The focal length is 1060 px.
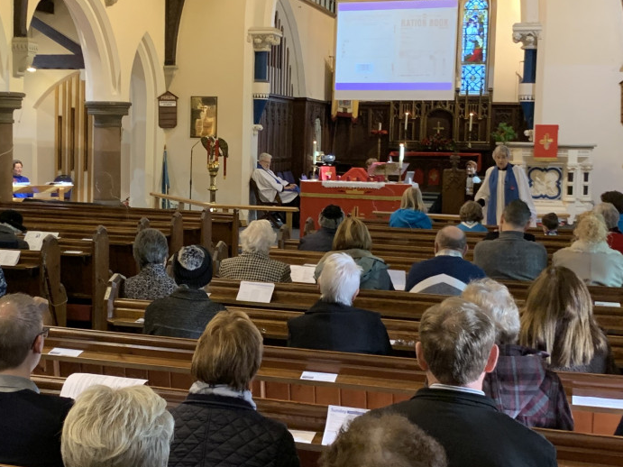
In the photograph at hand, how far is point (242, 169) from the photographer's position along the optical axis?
16542 millimetres

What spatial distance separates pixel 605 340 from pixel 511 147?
11.4 meters

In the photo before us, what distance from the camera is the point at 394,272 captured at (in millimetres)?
7123

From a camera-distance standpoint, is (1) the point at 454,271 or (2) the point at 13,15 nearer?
(1) the point at 454,271

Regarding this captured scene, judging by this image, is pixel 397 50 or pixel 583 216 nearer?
pixel 583 216

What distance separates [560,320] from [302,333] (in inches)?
45.2

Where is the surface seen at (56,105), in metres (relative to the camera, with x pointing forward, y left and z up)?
(19.98, 4.88, 2.46)

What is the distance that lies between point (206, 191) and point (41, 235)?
28.2 feet

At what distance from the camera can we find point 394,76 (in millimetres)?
16758

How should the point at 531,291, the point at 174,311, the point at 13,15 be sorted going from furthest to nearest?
the point at 13,15 > the point at 174,311 > the point at 531,291

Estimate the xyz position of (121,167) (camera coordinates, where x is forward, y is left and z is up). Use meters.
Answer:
(16.09, 2.92, 1.02)

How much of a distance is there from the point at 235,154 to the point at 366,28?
112 inches

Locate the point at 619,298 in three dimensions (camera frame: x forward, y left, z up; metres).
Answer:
(5.92, -1.67, -0.36)

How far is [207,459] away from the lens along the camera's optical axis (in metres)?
2.66

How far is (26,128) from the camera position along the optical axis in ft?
63.6

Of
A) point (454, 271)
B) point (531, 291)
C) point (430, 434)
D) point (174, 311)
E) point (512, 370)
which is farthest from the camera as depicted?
point (454, 271)

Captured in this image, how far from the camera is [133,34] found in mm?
15556

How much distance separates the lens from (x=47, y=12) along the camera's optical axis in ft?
55.2

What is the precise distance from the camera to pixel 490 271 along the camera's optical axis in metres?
6.58

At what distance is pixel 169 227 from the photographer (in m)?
9.75

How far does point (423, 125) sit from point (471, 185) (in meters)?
3.79

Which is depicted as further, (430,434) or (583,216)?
(583,216)

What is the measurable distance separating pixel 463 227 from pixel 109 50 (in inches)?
298
